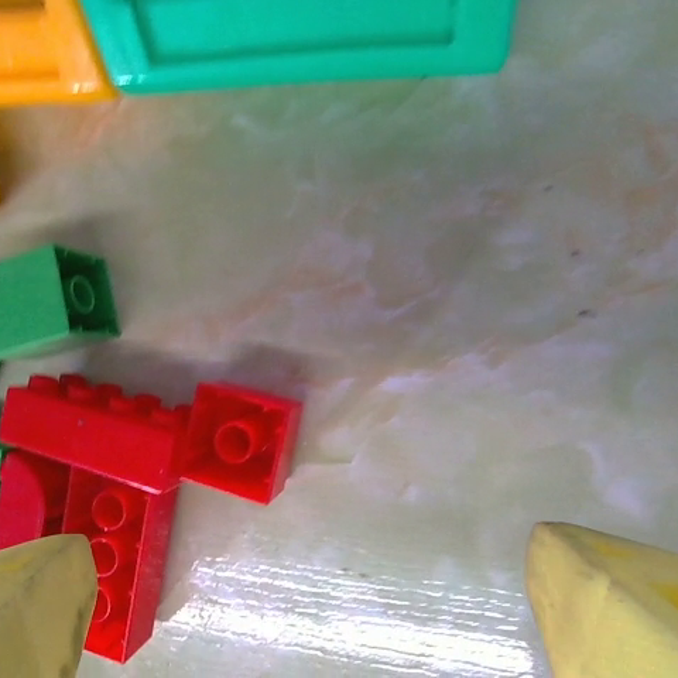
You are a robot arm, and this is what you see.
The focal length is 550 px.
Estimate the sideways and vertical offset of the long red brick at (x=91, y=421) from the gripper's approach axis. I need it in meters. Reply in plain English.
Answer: To center the long red brick at (x=91, y=421) on the tool axis, the gripper moves 0.068 meters to the left and 0.025 meters down.
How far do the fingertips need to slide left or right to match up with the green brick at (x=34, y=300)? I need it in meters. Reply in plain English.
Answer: For the fingers to line up with the green brick at (x=34, y=300), the hand should shift 0.090 meters to the left.
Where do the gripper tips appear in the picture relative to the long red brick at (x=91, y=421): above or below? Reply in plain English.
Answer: The gripper tips appear below the long red brick at (x=91, y=421) in the picture.
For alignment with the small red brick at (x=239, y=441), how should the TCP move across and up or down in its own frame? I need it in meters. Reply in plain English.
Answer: To center the small red brick at (x=239, y=441) on the tool axis, the gripper moves 0.021 meters to the left and 0.032 meters down.
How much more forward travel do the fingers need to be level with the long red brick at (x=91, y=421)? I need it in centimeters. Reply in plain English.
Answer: Measured along the approach axis, the fingertips are short of the long red brick at (x=91, y=421) by 8.0 centimeters.
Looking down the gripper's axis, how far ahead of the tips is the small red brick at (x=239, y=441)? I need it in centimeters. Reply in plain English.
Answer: In the pointing direction, the distance still to close between the jaws and the small red brick at (x=239, y=441) is 7.9 centimeters.
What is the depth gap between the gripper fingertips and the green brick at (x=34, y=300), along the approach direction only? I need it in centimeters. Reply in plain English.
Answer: Measured along the approach axis, the fingertips are short of the green brick at (x=34, y=300) by 10.2 centimeters.
